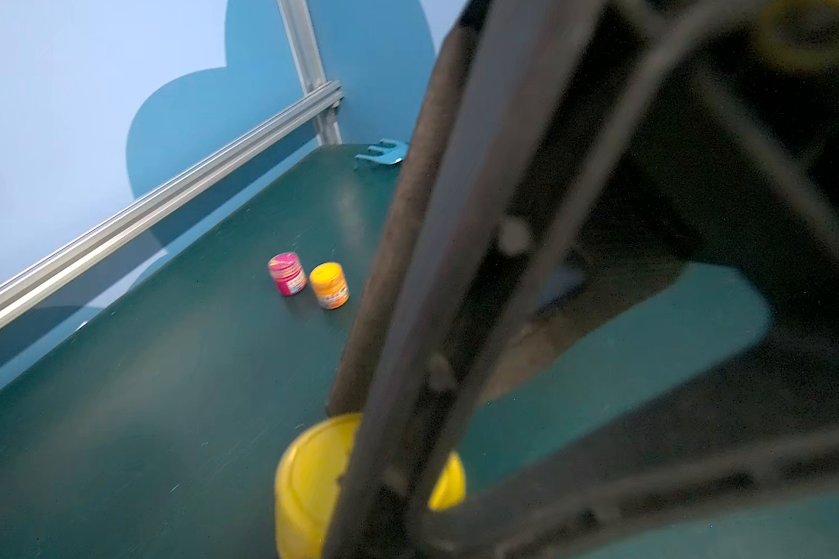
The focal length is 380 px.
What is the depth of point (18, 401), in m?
0.380
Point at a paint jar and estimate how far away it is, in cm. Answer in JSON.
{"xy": [329, 282], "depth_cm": 36.7}
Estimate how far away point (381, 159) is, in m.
0.592
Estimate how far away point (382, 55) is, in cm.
61.8
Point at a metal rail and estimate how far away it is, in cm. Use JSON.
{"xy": [8, 307], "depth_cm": 39.7}
